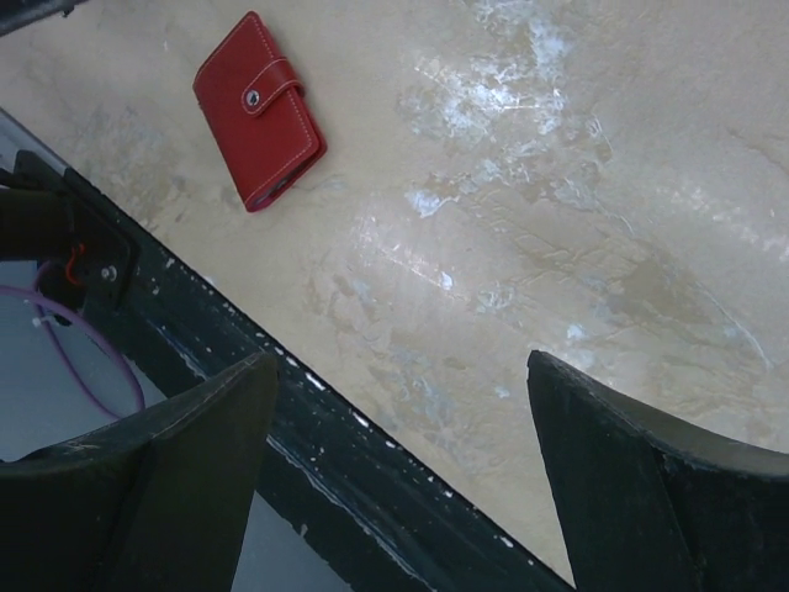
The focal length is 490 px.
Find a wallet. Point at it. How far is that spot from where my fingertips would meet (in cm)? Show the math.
Where the fingertips would meet: pixel (399, 362), depth ≈ 14.9 cm
Wallet: pixel (248, 86), depth ≈ 30.8 cm
Ahead = object depth − fingertip depth = 30.8 − 14.9 = 15.9 cm
Right of the fingertips ≈ -9.8 cm
Down from the fingertips ≈ -15.6 cm
Distance = √(ahead² + right² + down²) = √(15.9² + (-9.8)² + (-15.6)²) = 24.3 cm
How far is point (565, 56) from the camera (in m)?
0.237
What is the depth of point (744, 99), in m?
0.205
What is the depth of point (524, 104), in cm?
24.9
